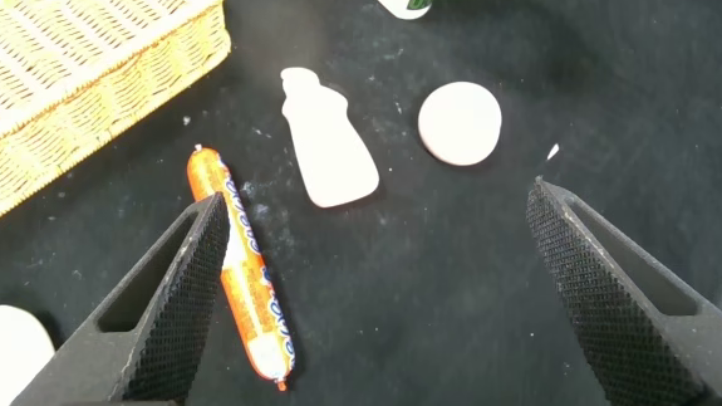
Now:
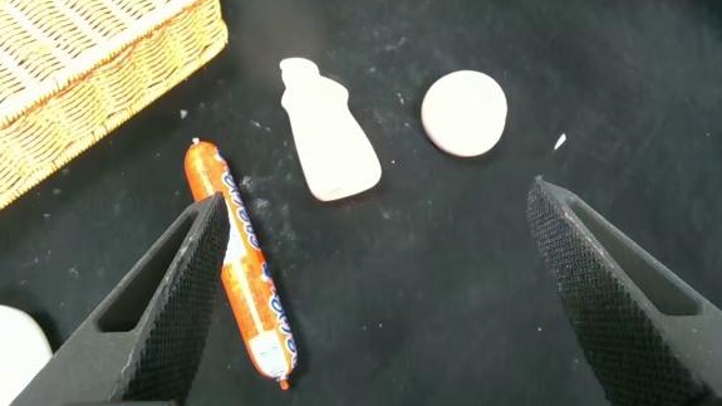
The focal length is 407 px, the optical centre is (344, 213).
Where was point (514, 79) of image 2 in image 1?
[508, 91]
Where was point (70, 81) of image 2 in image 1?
[79, 88]
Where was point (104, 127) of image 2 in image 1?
[109, 133]
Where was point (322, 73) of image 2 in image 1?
[322, 82]
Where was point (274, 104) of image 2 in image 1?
[275, 113]
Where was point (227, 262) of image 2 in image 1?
[227, 264]
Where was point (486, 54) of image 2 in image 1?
[482, 66]
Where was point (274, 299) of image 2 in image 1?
[273, 303]
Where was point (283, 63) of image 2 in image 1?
[284, 72]
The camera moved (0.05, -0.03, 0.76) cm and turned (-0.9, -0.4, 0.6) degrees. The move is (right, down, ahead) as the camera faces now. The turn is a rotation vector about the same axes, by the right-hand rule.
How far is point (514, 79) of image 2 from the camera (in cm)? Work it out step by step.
Match in image 1: (508, 91)
Lens distortion: small
With the camera's turn undone = (508, 91) rotated by (0.9, 0.4, -0.6) degrees = (511, 82)
Parallax in x = 511 - 514 = -3 px, too small to triangulate
Depth: about 37.6 cm
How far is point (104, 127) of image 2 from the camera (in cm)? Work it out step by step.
Match in image 1: (109, 133)
Lens distortion: small
With the camera's turn undone = (109, 133) rotated by (0.9, 0.4, -0.6) degrees = (111, 129)
Parallax in x = 111 - 104 = 7 px, too small to triangulate
Depth: about 29.2 cm
